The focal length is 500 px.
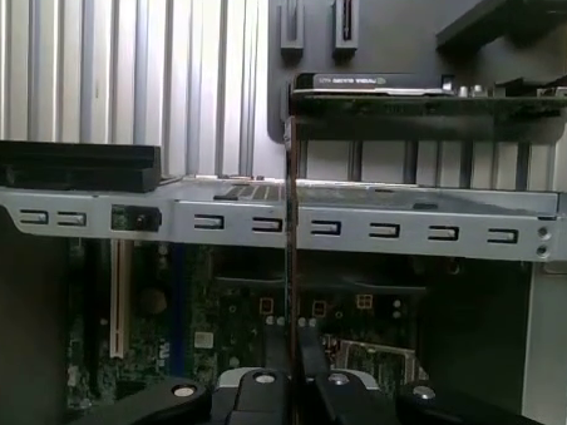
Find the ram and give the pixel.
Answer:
(291, 247)

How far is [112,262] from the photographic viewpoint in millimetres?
343

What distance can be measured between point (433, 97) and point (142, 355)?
262 millimetres

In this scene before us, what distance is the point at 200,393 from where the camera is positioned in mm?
106

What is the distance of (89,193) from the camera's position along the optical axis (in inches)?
7.58

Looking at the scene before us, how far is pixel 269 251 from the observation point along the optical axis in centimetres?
21.0

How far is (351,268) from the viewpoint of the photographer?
0.209 metres

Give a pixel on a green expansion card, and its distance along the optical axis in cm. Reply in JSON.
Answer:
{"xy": [418, 94], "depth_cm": 27.4}

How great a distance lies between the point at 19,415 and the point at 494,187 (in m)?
0.344

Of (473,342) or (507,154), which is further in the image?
(507,154)

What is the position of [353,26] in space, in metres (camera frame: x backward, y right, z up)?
(-0.321, 0.045, 0.122)

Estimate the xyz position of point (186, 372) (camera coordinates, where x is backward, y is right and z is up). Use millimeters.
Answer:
(-359, -70, -116)

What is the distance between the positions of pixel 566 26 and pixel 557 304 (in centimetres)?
22.7

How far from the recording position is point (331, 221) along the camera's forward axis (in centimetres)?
18.7

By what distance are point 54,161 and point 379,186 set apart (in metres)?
0.214

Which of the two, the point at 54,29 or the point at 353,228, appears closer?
the point at 353,228

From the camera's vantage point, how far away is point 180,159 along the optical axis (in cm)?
35.0

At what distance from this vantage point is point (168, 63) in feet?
1.124

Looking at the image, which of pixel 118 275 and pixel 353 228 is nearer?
pixel 353 228
